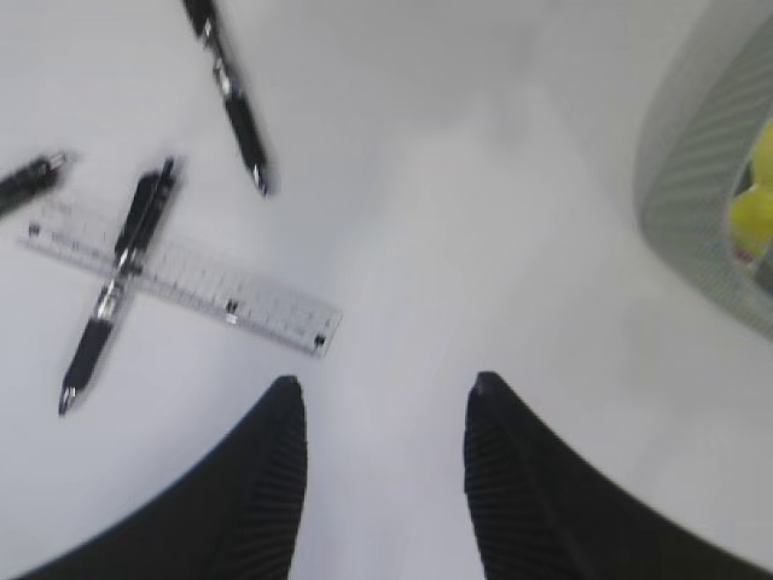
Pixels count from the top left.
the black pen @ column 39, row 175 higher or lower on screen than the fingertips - Higher
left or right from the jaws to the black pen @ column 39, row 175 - Left
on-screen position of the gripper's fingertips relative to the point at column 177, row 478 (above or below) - Above
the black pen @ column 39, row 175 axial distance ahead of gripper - 0.191 metres
